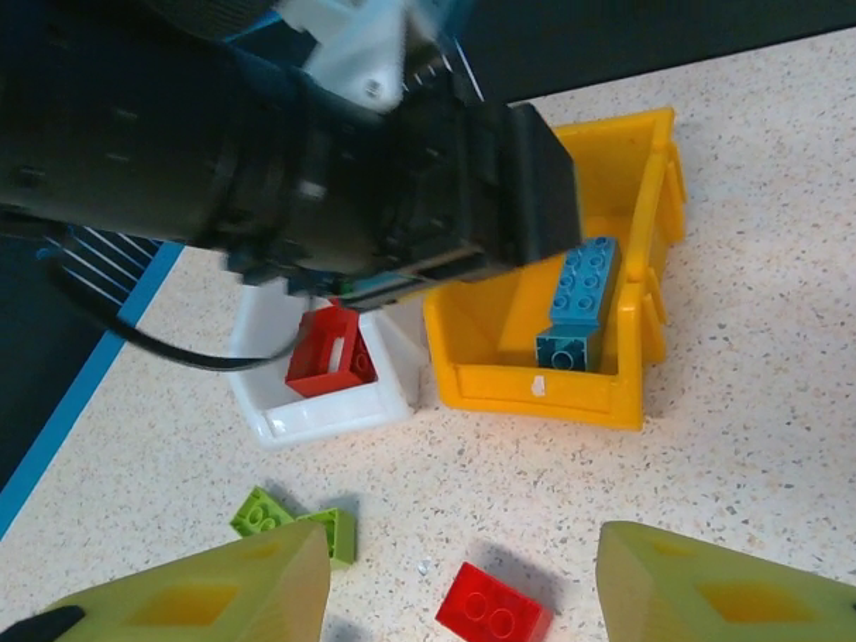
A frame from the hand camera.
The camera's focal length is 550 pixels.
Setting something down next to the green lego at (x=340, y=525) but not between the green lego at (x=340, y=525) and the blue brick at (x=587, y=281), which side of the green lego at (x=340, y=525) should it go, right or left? left
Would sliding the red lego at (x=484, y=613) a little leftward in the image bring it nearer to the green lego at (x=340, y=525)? yes
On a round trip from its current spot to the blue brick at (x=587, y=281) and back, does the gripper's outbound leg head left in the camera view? no
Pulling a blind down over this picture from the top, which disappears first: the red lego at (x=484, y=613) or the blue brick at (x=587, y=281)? the blue brick
